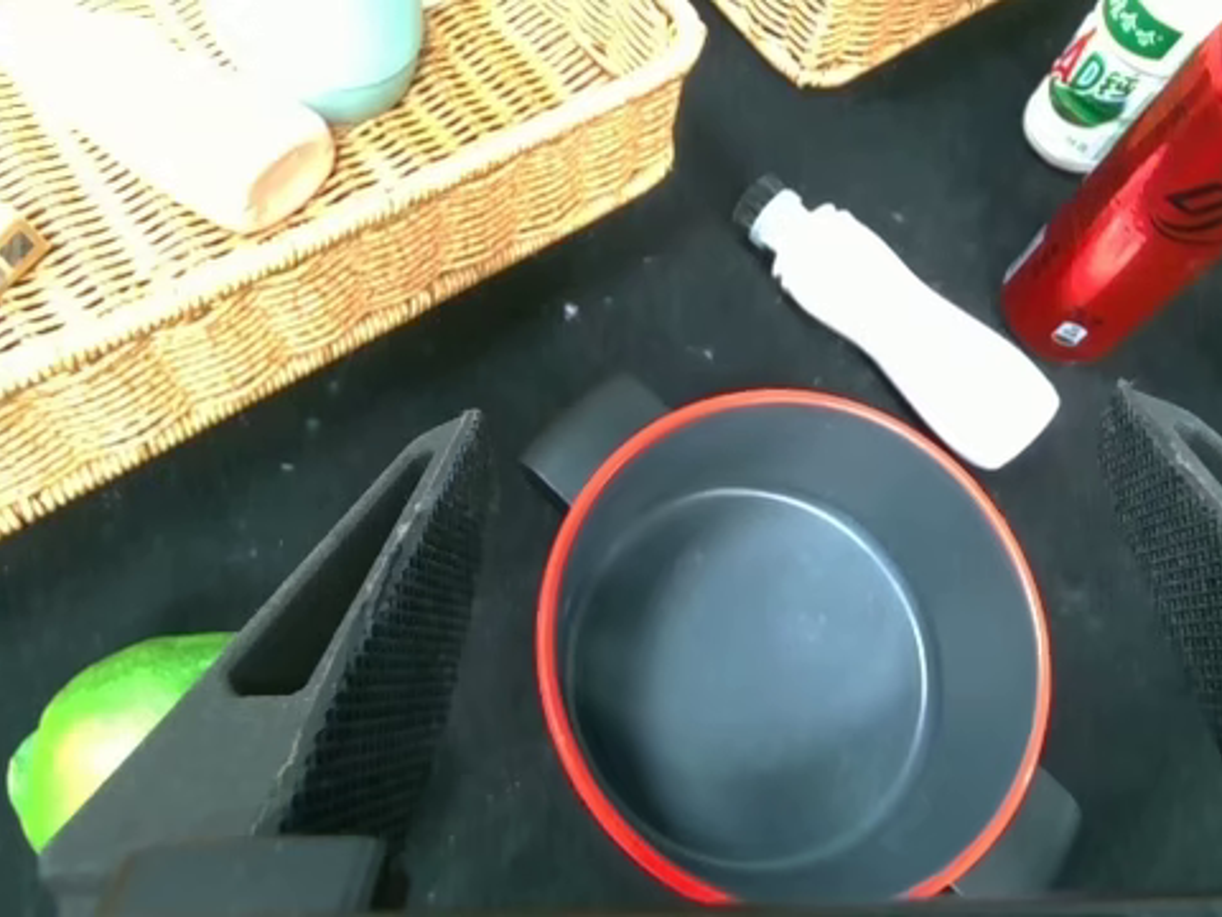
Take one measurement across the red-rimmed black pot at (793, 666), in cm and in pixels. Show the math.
Real size ≈ 14.5 cm
Edge pixels: (537, 653), (1043, 622)
Size in the image = √((1043 − 537)² + (653 − 622)²) = 507 px
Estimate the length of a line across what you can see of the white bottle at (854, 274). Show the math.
Real size ≈ 14.9 cm
Edge pixels: (758, 183), (1031, 442)
Size in the image = √((1031 − 758)² + (442 − 183)²) = 376 px
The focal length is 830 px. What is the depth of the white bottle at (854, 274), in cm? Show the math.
Depth = focal length × real size ÷ size in the image = 830 × 14.9 ÷ 376 = 32.9 cm
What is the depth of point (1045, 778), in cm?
23.0
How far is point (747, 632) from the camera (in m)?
0.291
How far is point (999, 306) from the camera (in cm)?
37.3
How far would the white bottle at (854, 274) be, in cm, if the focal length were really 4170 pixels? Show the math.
Depth = focal length × real size ÷ size in the image = 4170 × 14.9 ÷ 376 = 165.2 cm
